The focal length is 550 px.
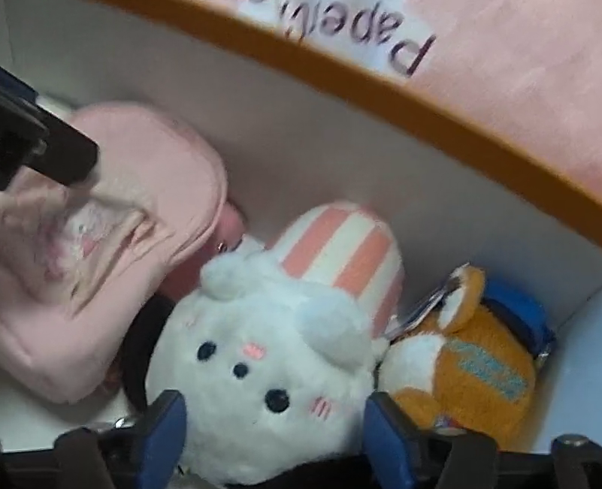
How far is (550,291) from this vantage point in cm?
19.8

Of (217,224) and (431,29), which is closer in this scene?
(217,224)

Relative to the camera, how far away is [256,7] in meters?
0.30

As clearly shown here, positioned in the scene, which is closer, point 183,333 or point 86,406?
point 183,333

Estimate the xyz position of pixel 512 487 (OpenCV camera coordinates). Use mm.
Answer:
(36, 41, 84)

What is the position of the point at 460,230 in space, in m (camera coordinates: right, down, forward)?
(0.058, -0.005, 0.199)

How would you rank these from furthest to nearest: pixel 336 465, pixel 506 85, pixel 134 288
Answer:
pixel 506 85
pixel 134 288
pixel 336 465

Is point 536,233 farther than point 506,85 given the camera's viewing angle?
No

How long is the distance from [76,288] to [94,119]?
81 mm

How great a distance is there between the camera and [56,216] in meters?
0.19

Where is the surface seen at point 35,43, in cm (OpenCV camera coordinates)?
(-12.5, -9.7, 23.4)

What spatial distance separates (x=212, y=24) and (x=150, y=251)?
0.276ft

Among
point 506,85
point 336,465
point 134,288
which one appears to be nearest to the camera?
point 336,465

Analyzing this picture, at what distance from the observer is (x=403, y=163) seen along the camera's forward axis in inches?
7.59

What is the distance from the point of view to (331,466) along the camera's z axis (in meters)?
0.17

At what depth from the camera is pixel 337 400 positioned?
0.17m

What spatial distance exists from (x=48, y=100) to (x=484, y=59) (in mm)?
217

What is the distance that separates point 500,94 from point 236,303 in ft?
0.55

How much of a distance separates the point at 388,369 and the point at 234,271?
61 mm

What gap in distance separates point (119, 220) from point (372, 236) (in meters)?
0.09

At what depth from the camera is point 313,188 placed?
0.22 meters

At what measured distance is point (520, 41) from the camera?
0.26 meters

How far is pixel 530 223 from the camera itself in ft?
0.60
